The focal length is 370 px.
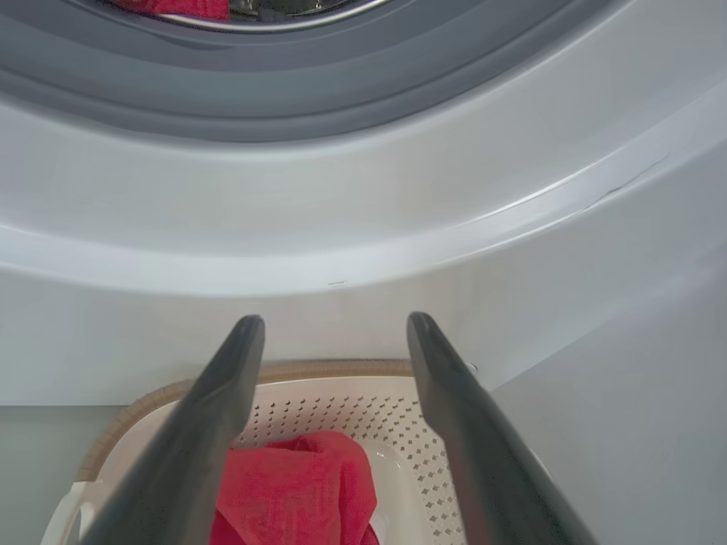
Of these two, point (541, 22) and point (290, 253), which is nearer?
point (541, 22)

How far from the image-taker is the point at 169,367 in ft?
0.89

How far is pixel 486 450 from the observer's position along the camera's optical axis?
0.06 metres

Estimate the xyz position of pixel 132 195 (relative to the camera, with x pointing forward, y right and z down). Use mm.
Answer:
(165, -108, -36)

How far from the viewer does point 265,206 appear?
0.603ft

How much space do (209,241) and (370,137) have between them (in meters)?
0.10

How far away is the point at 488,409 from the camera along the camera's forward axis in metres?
0.07

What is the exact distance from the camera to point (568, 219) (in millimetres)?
194

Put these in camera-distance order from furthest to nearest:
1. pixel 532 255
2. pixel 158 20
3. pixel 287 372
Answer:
pixel 287 372
pixel 532 255
pixel 158 20

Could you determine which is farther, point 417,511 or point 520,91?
point 417,511

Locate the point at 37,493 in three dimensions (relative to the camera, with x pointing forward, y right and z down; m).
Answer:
(0.287, -0.292, 0.199)

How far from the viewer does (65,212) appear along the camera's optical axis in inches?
6.47

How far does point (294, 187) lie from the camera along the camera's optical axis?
0.583 feet

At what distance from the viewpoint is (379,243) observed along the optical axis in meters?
0.21

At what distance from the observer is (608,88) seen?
15.9 centimetres

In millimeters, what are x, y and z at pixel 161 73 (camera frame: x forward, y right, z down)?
(132, -74, -74)

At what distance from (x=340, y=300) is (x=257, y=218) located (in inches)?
2.82

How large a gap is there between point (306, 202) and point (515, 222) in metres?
0.11

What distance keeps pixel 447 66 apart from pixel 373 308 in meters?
0.14

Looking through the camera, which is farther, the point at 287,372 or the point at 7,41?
the point at 287,372

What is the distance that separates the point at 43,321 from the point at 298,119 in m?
0.20

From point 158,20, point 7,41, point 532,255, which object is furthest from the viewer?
point 532,255

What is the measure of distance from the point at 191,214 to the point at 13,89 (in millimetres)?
80
